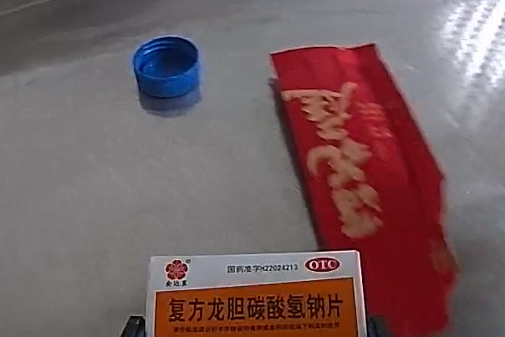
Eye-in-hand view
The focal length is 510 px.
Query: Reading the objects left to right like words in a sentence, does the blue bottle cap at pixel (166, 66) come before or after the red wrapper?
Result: before
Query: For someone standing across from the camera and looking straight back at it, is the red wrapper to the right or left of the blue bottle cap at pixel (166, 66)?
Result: left
